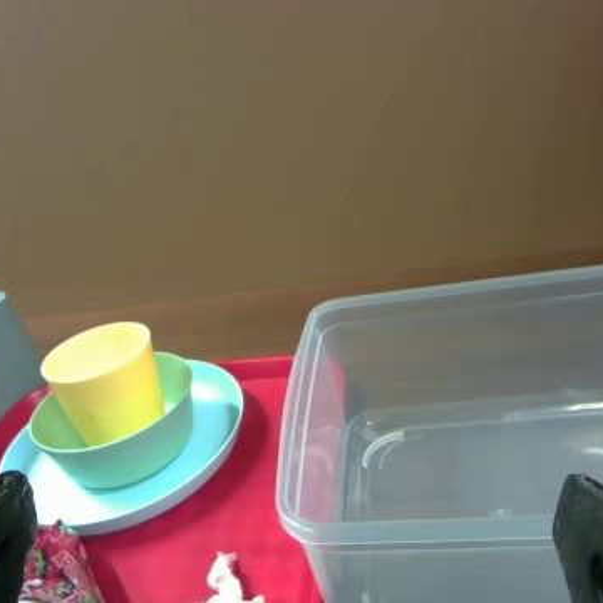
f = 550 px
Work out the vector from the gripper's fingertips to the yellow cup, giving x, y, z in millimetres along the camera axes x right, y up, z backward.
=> (-125, -11, -255)
